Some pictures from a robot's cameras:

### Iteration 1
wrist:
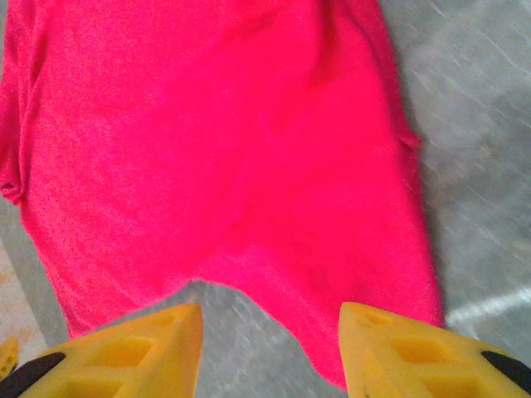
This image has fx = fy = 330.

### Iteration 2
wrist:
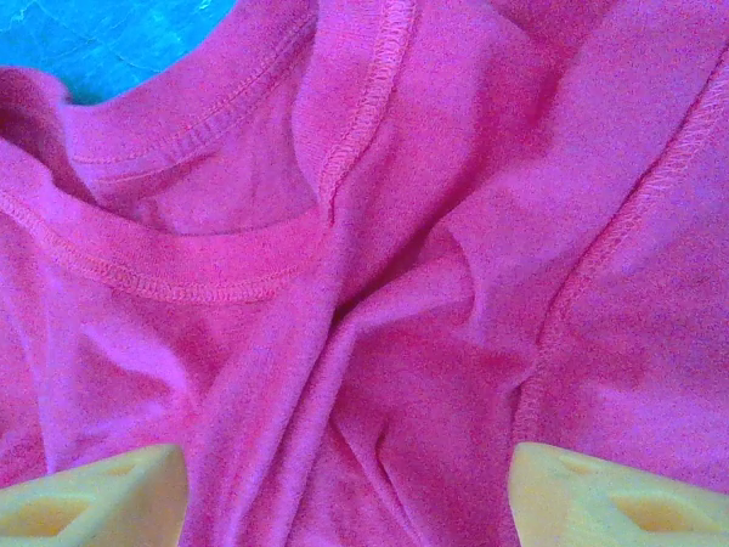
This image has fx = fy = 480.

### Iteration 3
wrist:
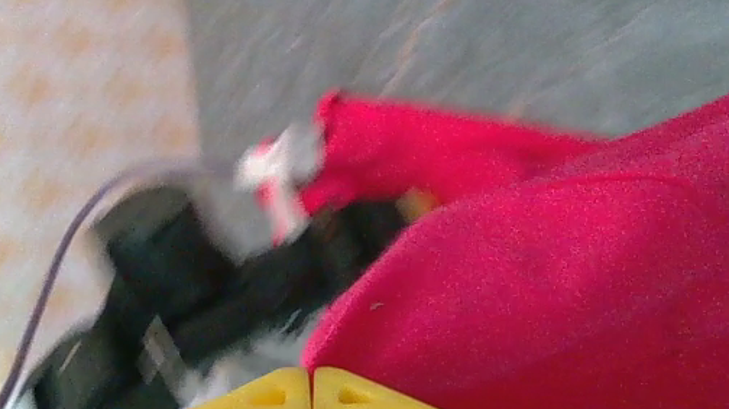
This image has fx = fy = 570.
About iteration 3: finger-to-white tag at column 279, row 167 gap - 30.1 cm
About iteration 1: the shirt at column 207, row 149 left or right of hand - left
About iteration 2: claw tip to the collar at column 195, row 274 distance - 11.4 cm
